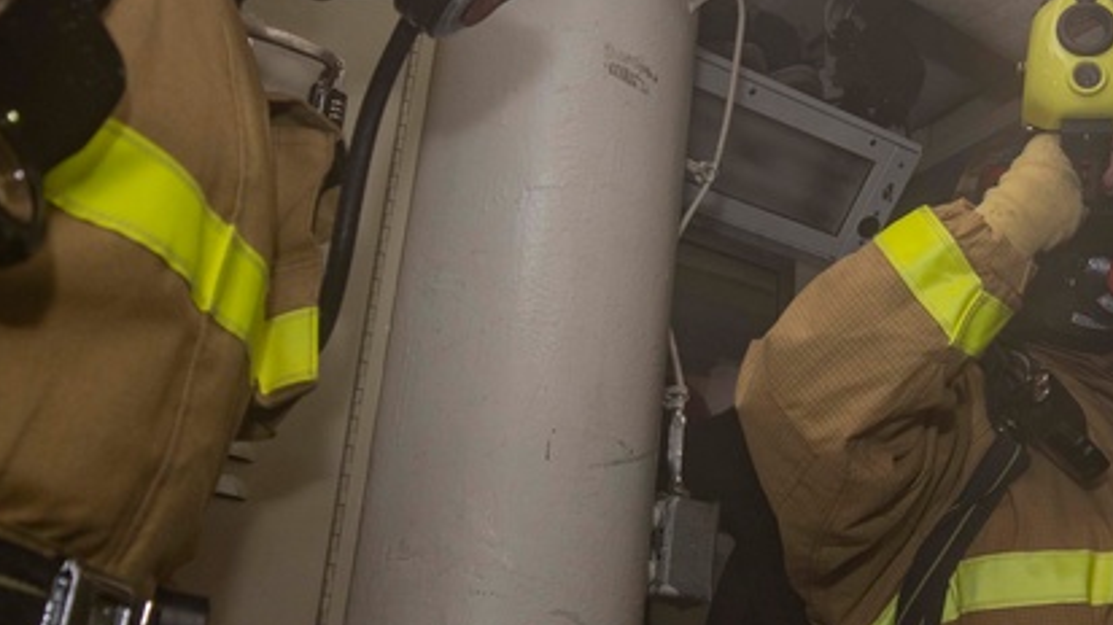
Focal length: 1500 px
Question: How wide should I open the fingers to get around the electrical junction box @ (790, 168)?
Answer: Roughly 0.26m.

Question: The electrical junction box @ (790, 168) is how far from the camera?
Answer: Roughly 1.74m.

